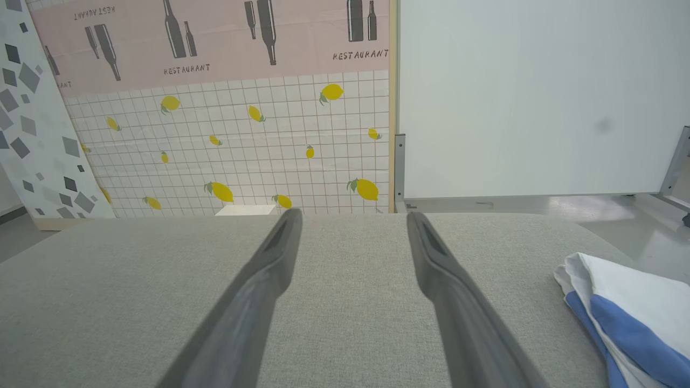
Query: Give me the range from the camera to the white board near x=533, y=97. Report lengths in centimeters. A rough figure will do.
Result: 95 cm, roughly.
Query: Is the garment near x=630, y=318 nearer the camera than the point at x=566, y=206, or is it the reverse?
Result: That's the garment near x=630, y=318.
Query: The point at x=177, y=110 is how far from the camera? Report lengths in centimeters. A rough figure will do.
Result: Its depth is about 95 cm.
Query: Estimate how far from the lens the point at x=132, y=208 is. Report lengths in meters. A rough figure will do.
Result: 1.16 m or so.
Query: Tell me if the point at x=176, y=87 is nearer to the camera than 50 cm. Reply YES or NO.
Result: NO
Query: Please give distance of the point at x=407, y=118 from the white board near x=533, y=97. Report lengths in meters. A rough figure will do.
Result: roughly 0.45 m
